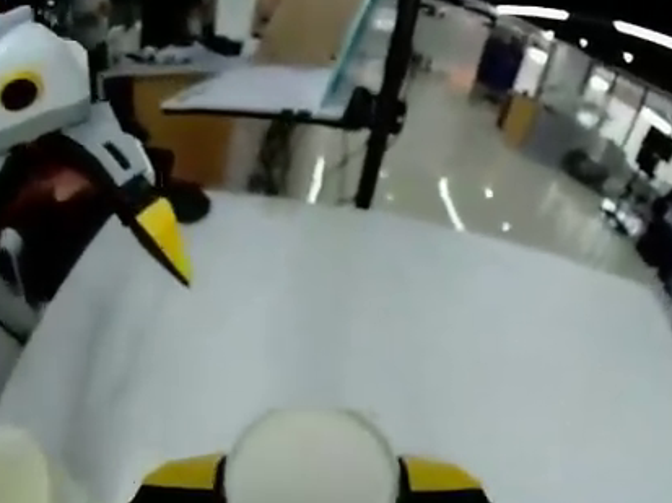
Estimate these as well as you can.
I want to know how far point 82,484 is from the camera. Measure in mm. Estimated at 170mm.
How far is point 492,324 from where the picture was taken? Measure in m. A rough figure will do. The camera is 0.41m from point 492,324.
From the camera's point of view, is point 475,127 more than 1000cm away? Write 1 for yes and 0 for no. 0
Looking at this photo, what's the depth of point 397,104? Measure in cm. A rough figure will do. About 57cm from the camera.
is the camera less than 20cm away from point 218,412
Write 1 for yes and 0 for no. 0
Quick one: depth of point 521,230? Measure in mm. 2590mm.
